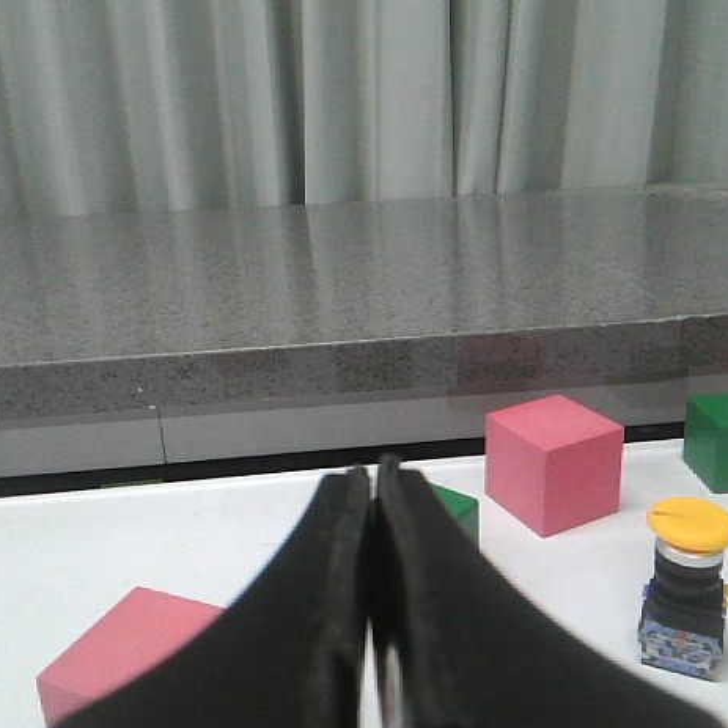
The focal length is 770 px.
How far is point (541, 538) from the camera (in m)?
0.469
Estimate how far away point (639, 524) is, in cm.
47.7
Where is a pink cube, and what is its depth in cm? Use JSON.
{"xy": [552, 452], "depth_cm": 45.0}
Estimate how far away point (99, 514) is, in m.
0.517
